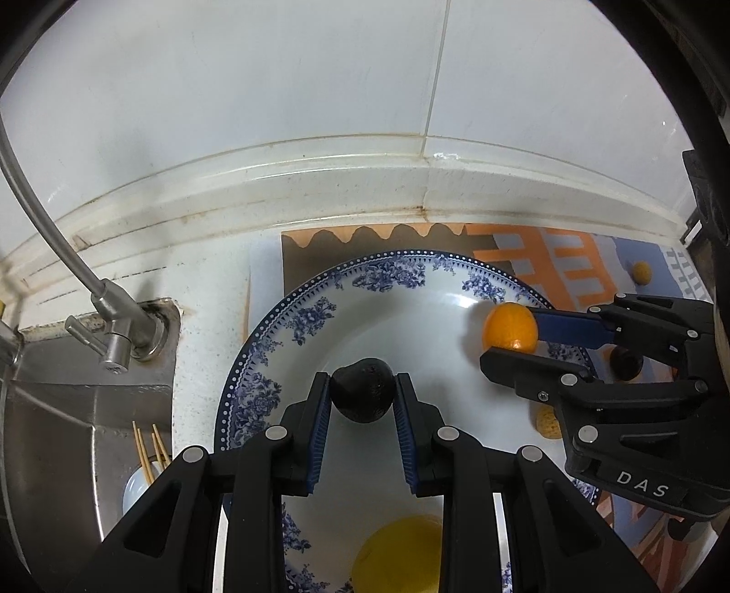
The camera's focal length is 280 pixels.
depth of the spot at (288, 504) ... 101 mm
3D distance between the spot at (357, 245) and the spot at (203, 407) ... 138 mm
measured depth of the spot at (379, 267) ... 167 mm
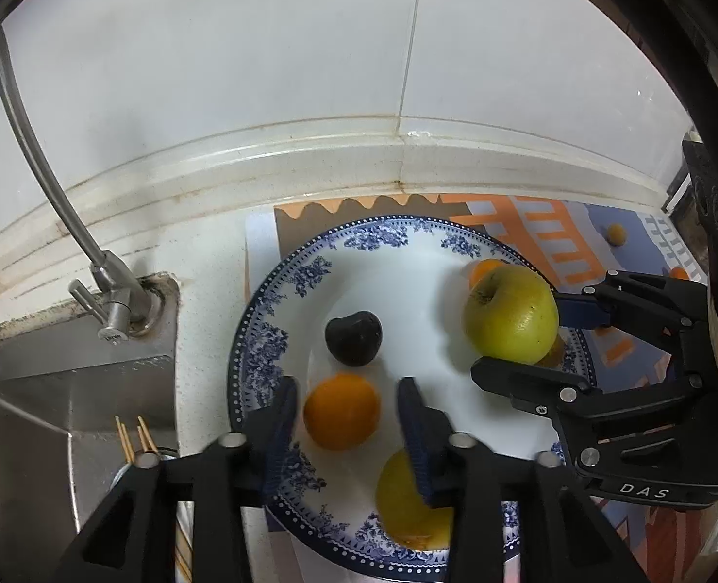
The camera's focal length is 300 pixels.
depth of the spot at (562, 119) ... 230 mm
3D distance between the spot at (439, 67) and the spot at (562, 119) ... 170 mm
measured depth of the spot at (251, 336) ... 146 mm
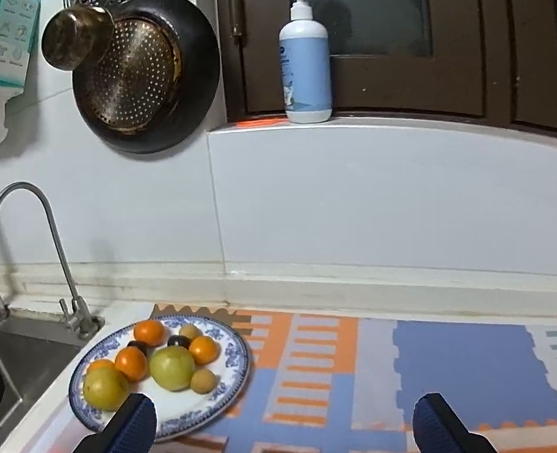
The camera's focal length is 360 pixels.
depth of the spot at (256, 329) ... 460 mm
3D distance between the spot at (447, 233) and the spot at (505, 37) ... 304 mm
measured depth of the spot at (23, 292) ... 626 mm
